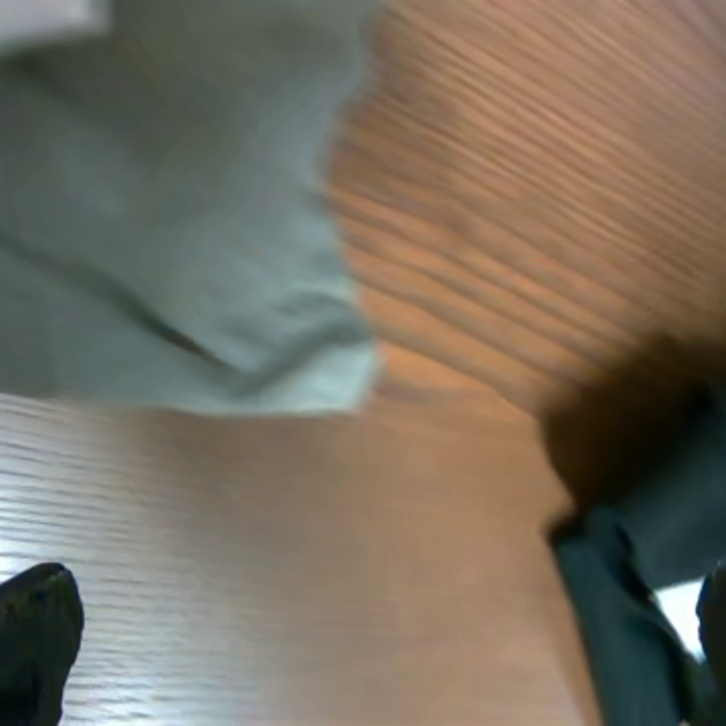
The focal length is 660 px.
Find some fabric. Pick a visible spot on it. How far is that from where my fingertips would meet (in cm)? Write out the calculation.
Where the fingertips would meet: at (385, 595), depth: about 9.5 cm
Fabric: at (39, 224), depth: about 12.3 cm
Ahead = object depth - fingertip depth = 12.3 - 9.5 = 2.8 cm
Right of the fingertips: about -6.6 cm
Down from the fingertips: about -6.0 cm
Total distance = sqrt(ahead^2 + right^2 + down^2) = sqrt(2.8^2 + (-6.6)^2 + (-6.0)^2) = 9.3 cm
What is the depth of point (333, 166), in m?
0.234
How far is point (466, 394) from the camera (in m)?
0.272
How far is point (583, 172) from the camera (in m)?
0.286
